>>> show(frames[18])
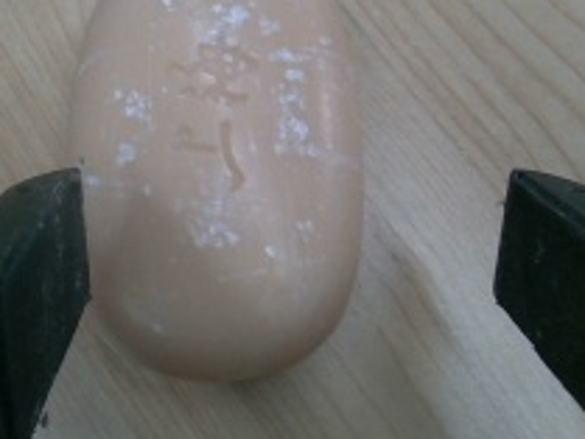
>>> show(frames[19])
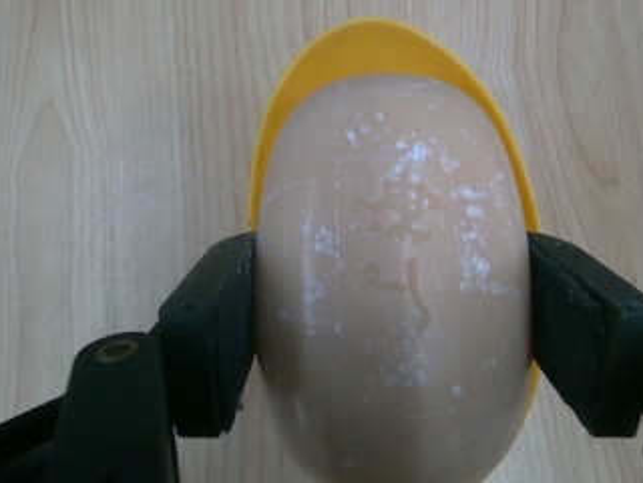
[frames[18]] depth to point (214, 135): 108 mm
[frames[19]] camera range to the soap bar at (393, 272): 71 mm
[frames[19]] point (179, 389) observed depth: 69 mm
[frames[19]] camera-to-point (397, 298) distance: 70 mm
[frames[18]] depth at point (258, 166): 108 mm
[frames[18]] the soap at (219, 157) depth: 107 mm
